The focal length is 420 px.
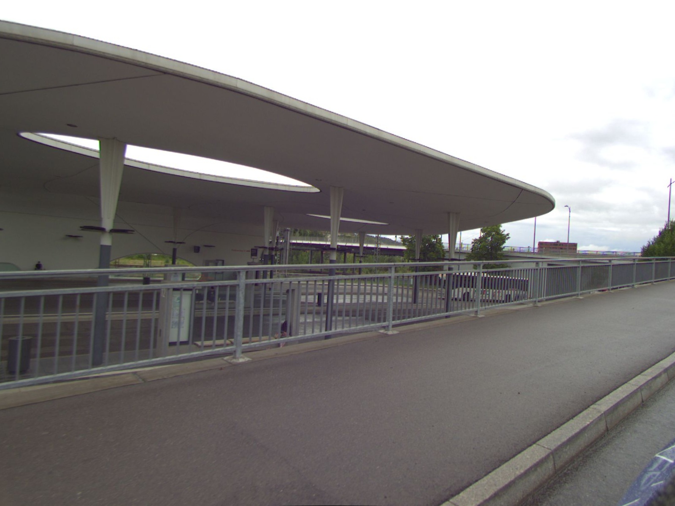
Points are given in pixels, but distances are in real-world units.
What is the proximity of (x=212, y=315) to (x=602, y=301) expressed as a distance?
1937 centimetres

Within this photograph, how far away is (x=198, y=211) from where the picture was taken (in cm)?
3866

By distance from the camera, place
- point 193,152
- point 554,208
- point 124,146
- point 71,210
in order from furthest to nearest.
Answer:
1. point 71,210
2. point 554,208
3. point 193,152
4. point 124,146

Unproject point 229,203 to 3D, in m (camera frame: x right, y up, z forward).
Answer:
(-7.41, 3.30, 28.67)

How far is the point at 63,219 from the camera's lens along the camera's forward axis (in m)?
38.0

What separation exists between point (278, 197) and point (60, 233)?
24.5 metres

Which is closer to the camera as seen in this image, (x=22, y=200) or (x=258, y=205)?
(x=258, y=205)

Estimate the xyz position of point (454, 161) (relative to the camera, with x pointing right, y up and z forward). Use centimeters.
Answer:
(445, 335, 1589)

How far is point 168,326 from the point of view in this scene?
13746mm

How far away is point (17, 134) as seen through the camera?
51.6 ft

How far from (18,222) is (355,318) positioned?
30827 mm

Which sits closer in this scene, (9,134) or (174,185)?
(9,134)

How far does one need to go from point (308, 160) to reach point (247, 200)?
13.3 m

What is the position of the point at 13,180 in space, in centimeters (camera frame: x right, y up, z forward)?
(-1869, 404, 2392)

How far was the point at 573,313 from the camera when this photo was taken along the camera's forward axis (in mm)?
8229

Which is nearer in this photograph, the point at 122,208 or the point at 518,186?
the point at 518,186

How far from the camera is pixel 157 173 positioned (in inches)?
853

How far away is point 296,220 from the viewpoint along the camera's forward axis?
4130 centimetres

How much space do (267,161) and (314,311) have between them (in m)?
15.3

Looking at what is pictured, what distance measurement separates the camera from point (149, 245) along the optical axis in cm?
4303

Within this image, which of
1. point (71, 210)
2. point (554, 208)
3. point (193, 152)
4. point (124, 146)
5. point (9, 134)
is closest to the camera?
point (124, 146)

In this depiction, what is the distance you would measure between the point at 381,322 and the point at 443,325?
3879 mm

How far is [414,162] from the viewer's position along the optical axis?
1561 centimetres
